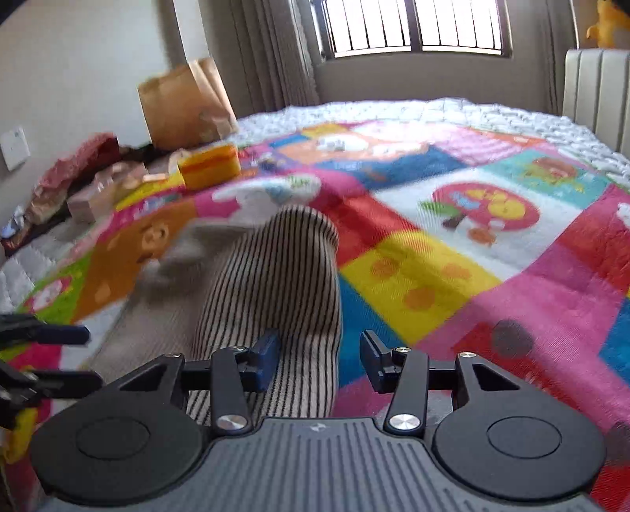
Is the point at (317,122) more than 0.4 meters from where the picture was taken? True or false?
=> true
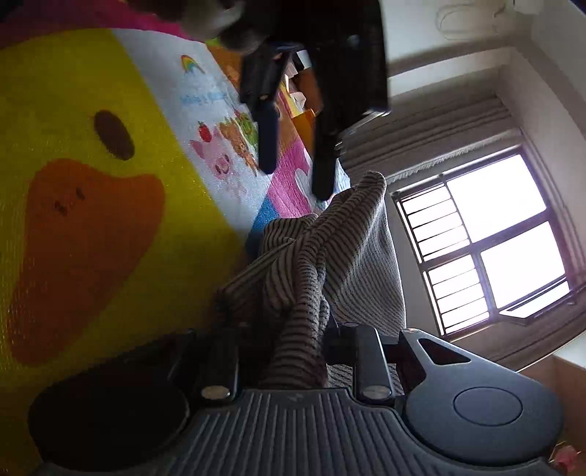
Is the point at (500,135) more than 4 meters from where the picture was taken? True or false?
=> false
